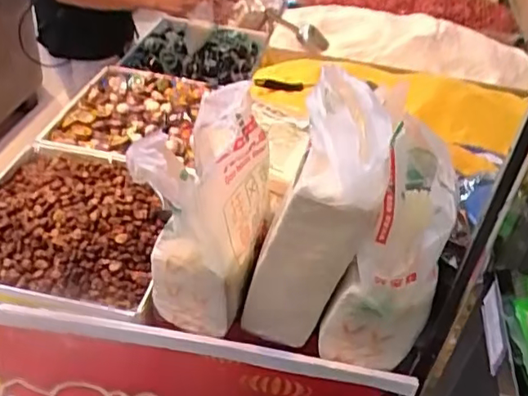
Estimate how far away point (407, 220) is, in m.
0.85
